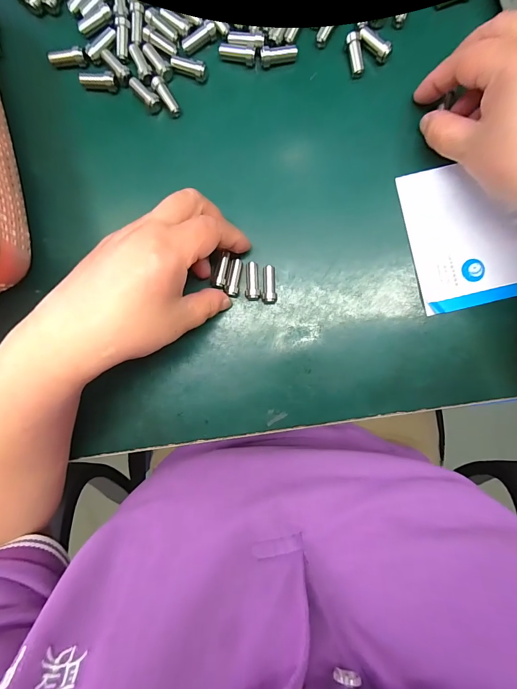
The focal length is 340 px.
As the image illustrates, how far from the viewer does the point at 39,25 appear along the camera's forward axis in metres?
0.258

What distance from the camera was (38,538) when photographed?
8.89 inches

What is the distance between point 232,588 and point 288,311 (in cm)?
17.4

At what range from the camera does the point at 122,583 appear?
17.4cm

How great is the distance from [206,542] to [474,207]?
0.952ft

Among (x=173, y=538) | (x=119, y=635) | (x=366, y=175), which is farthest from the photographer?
(x=366, y=175)

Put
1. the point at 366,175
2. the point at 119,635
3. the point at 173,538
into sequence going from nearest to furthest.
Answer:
1. the point at 119,635
2. the point at 173,538
3. the point at 366,175

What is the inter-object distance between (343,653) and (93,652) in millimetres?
113

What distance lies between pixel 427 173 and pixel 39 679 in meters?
0.356

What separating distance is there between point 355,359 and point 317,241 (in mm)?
92

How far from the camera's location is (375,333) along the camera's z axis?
25.2 centimetres

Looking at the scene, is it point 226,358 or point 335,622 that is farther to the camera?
point 226,358

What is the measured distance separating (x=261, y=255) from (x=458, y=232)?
147 mm

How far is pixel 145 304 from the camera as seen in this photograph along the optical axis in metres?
0.181

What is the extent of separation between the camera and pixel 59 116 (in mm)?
256

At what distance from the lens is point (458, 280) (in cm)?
25.0

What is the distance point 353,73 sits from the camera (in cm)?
24.7

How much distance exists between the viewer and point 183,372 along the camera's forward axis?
0.254 m

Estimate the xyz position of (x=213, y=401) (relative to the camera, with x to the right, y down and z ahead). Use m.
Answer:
(-0.034, 0.043, 0.255)

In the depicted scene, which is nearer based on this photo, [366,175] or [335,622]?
[335,622]

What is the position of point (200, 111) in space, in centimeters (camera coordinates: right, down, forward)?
(-4.4, -17.5, 25.4)

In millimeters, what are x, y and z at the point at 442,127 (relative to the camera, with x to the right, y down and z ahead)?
(121, -143, 223)

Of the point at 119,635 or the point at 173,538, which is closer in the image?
the point at 119,635
